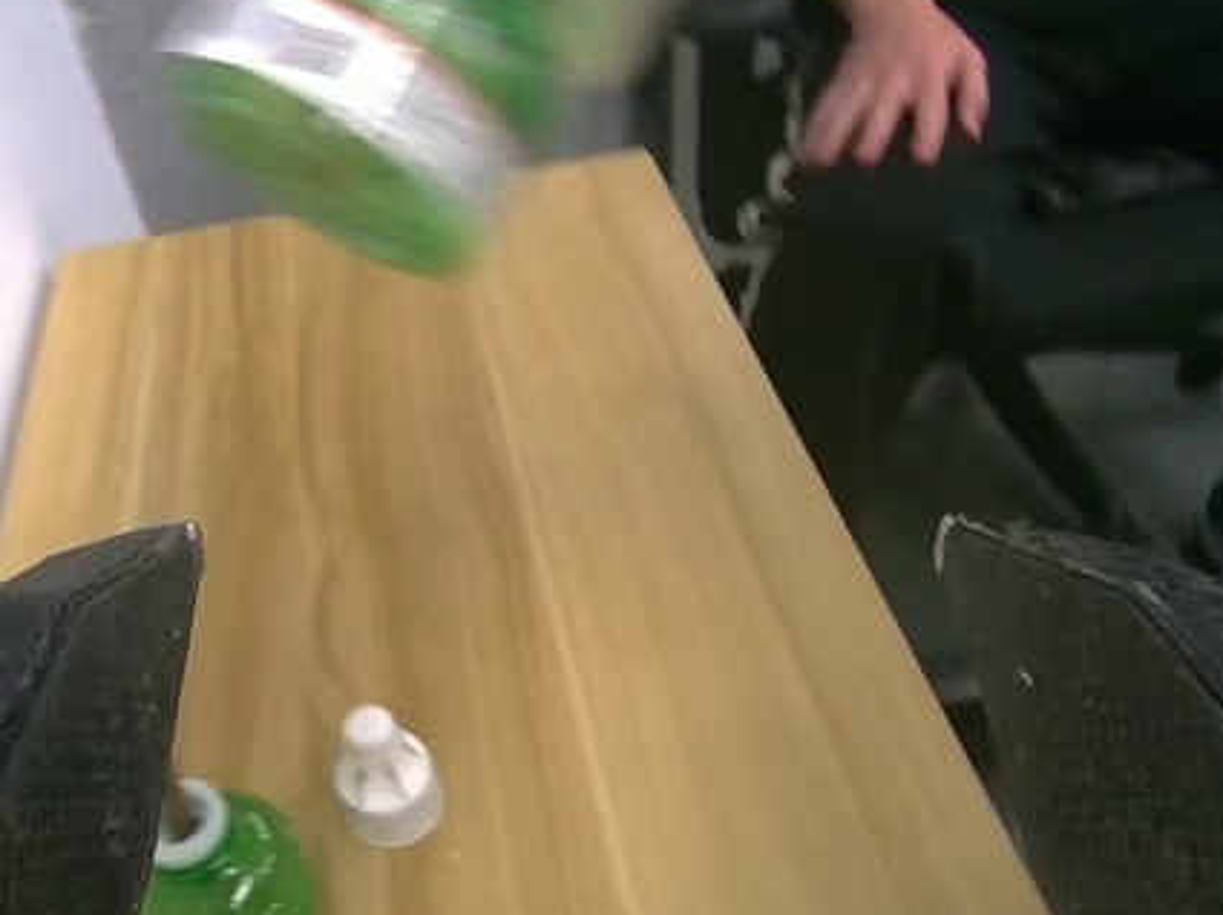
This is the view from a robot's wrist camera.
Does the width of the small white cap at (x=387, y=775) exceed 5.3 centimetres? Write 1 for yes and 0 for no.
0

